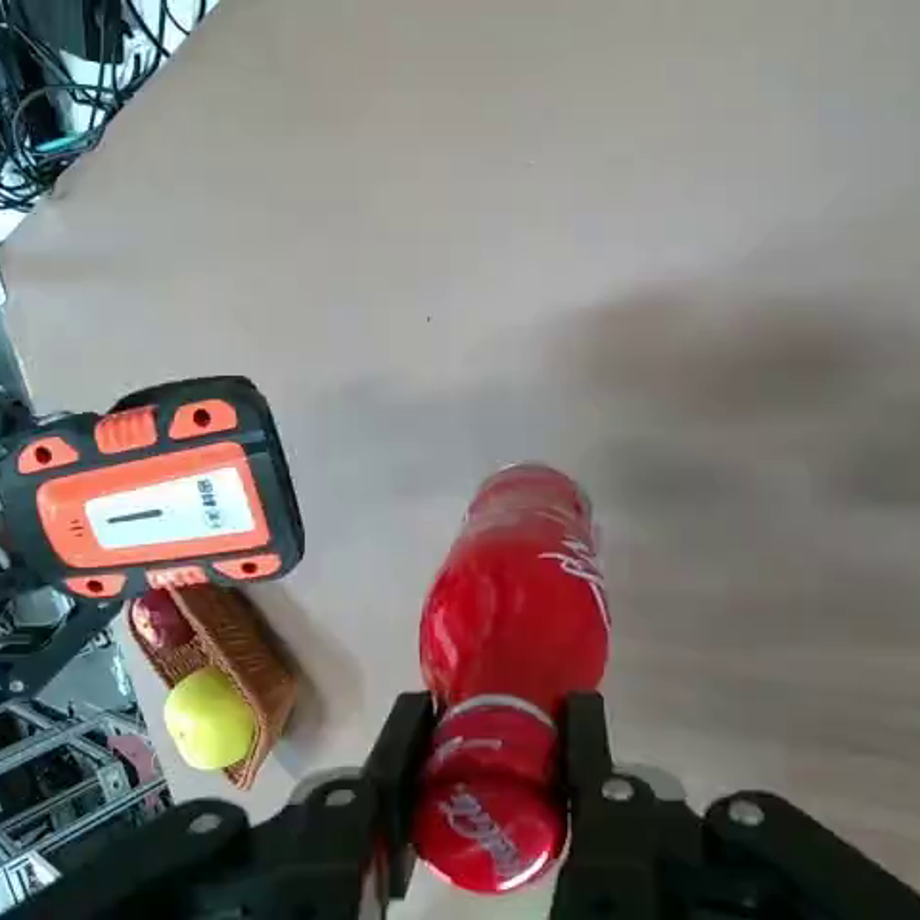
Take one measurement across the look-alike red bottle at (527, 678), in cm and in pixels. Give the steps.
Physical size ~ 4.0 cm
Endpoints: (425, 676), (599, 681)
Apparent size = sqrt((599 - 425)**2 + (681 - 676)**2) = 174 px
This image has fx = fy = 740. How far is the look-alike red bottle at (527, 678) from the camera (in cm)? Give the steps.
Depth = focal length * physical size / apparent size = 740 * 4.0 / 174 = 17.0 cm
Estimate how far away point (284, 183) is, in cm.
60.7
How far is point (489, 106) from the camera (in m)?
0.455
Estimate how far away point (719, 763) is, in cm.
47.6
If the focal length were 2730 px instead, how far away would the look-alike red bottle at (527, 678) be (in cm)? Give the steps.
Depth = focal length * physical size / apparent size = 2730 * 4.0 / 174 = 62.8 cm
